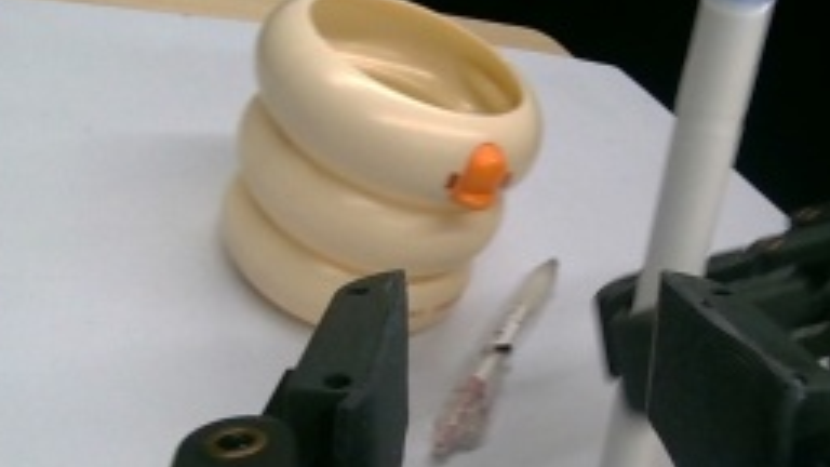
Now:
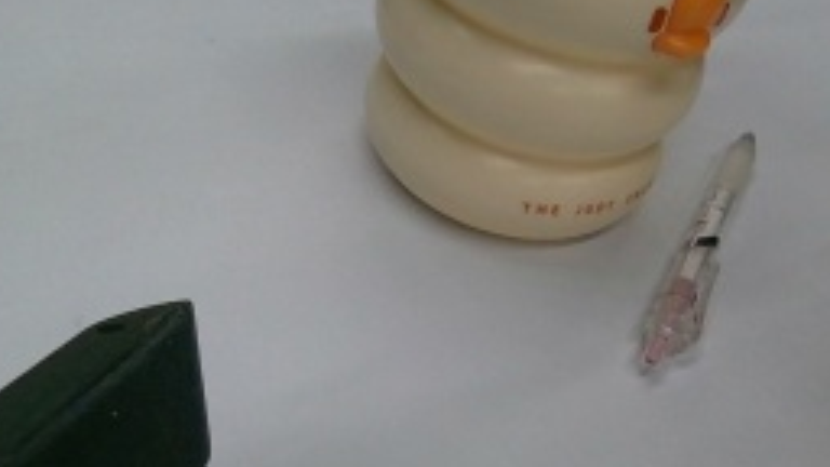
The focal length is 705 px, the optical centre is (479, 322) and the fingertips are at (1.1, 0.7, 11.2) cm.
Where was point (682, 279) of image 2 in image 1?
[475, 378]
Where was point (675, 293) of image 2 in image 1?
[468, 390]
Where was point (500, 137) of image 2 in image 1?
[331, 251]
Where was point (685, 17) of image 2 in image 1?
[475, 181]
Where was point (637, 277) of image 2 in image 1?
[439, 372]
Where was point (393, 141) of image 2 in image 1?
[244, 243]
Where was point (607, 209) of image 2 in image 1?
[418, 316]
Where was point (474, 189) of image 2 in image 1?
[309, 290]
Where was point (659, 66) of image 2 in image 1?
[458, 211]
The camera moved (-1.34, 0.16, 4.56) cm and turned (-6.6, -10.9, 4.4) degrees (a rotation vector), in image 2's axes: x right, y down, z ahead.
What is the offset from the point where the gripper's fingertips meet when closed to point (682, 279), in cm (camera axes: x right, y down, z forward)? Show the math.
Same point in image 1: (475, 378)
Lens distortion: small
With the camera's turn undone = (475, 378) rotated by (6.6, 10.9, -4.4) degrees = (612, 292)
Disparity in x = 612 - 682 = -70 px
Pixels from centre = 612 - 479 = 133 px
Depth = (focal length · move right - pixels from centre · move ahead) / disparity = (705 · (-1.34) - 133 · 4.56) / (-70) = (-944.7 - 606.48) / (-70) = -1551.18 / (-70) = 22.2 cm
Right of the camera = (x - centre x) · depth / focal length = (682 - 479) · 22.2 / 705 = 6.4 cm
Down from the camera = (y - centre y) · depth / focal length = (279 - 322) · 22.2 / 705 = -1.4 cm
Offset = (right, down, depth) - fingertips = (6.4, -1.4, 22.2) - (1.1, 0.7, 11.2) = (5.3, -2.1, 11.0) cm
Between the fingers? no
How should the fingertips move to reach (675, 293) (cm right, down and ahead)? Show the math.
Same point in image 1: (468, 390)
Lens distortion: small
With the camera's turn undone = (468, 390) rotated by (6.6, 10.9, -4.4) degrees = (605, 304)
Disparity in x = 605 - 675 = -70 px
Pixels from centre = 605 - 479 = 126 px
Depth = (focal length · move right - pixels from centre · move ahead) / disparity = (705 · (-1.34) - 126 · 4.56) / (-70) = (-944.7 - 574.56) / (-70) = -1519.26 / (-70) = 21.7 cm
Right of the camera = (x - centre x) · depth / focal length = (675 - 479) · 21.7 / 705 = 6.0 cm
Down from the camera = (y - centre y) · depth / focal length = (293 - 322) · 21.7 / 705 = -0.9 cm
Offset = (right, down, depth) - fingertips = (6.0, -0.9, 21.7) - (1.1, 0.7, 11.2) = (4.9, -1.6, 10.5) cm
Between the fingers? no
